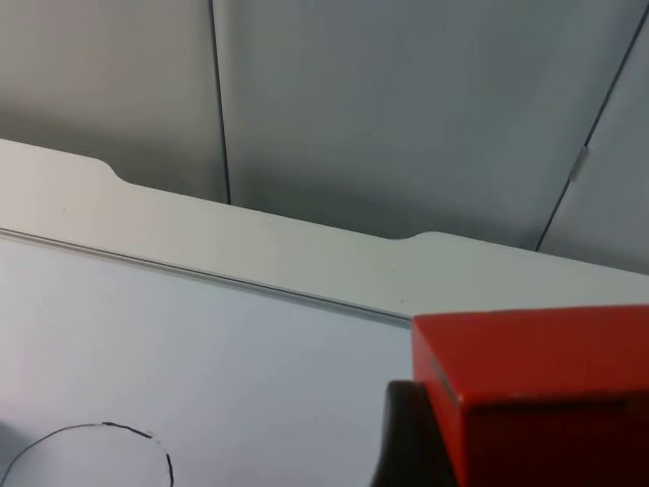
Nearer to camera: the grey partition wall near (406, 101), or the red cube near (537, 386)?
Closer: the red cube

